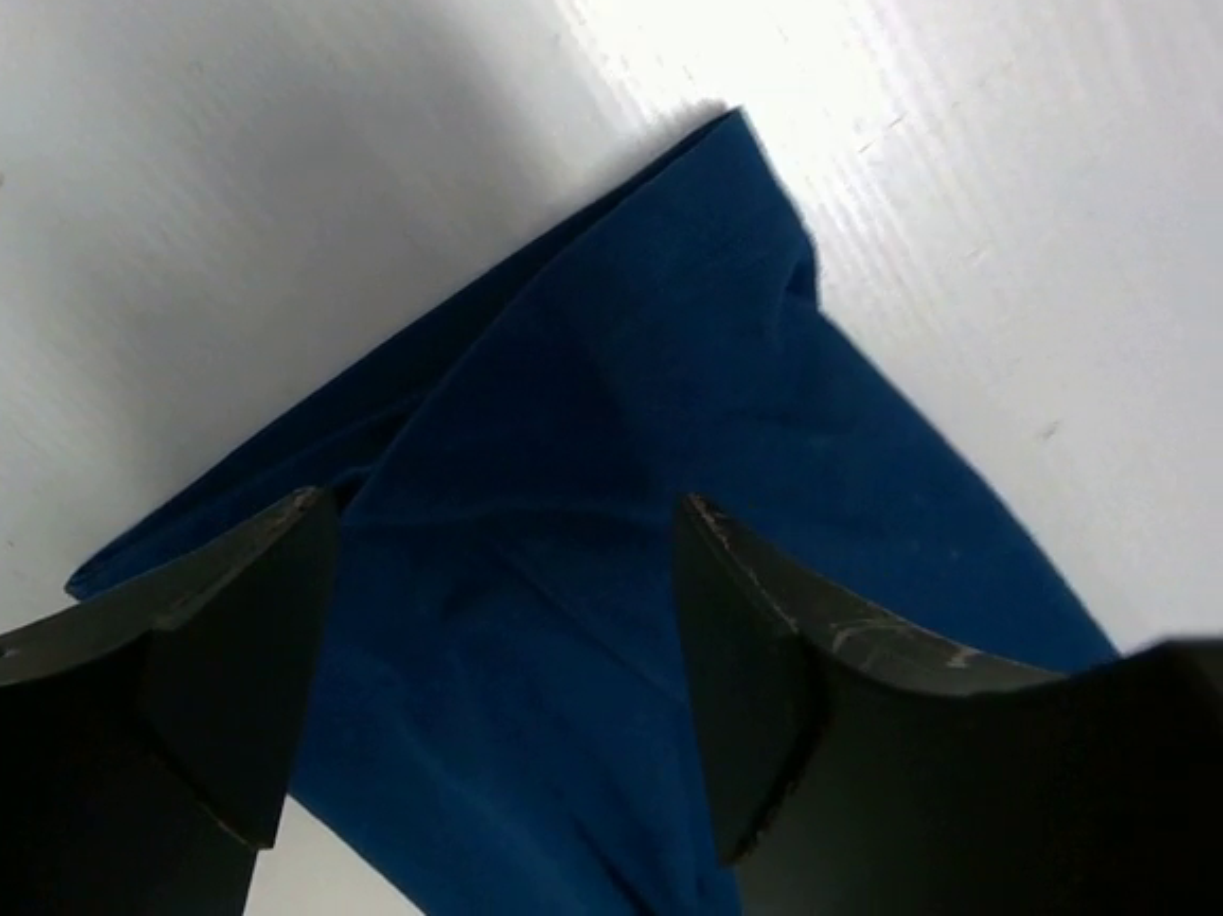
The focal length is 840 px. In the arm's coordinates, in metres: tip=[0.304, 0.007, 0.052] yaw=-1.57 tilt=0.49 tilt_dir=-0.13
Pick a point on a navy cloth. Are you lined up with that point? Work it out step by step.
Navy cloth: at (499, 745)
Going straight down, the gripper lands at: (494, 423)
Offset right in the picture: about -0.001 m
Offset up in the picture: about -0.100 m
Picture right, in the arm's axes = (cos(yaw), sin(yaw)) = (cos(-1.57), sin(-1.57)) = (0.001, -1.000)
Picture up, in the arm's axes = (-sin(yaw), cos(yaw)) = (1.000, 0.001)
Move = offset right * picture right + offset up * picture up = -0.001 * (0.001, -1.000) + (-0.100) * (1.000, 0.001) = (-0.100, 0.001) m
Goal = tip + move = (0.304, 0.007) + (-0.100, 0.001) = (0.204, 0.008) m
Distance to move = sqrt((-0.100)^2 + 0.001^2) = 0.100 m
Lined up (within 0.02 m)? 0.100 >= 0.02, so no
